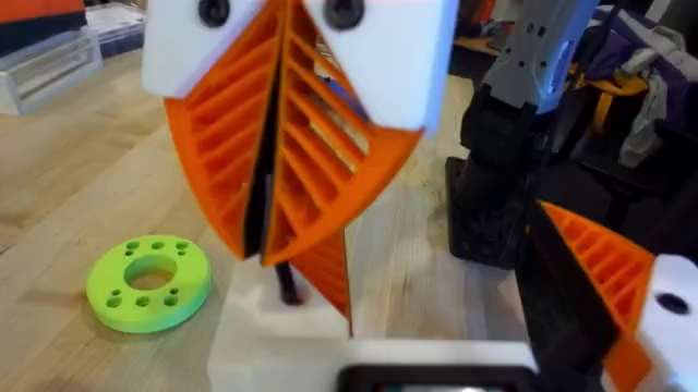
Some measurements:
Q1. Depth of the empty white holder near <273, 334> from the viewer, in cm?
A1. 11.6 centimetres

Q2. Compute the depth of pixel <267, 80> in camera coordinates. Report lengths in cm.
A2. 13.3 centimetres

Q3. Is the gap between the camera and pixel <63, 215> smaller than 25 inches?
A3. Yes

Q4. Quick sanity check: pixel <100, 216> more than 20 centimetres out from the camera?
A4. Yes

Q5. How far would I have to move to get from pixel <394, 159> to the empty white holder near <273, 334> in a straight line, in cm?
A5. 6.2 centimetres

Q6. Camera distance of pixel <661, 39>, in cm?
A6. 137.9 centimetres

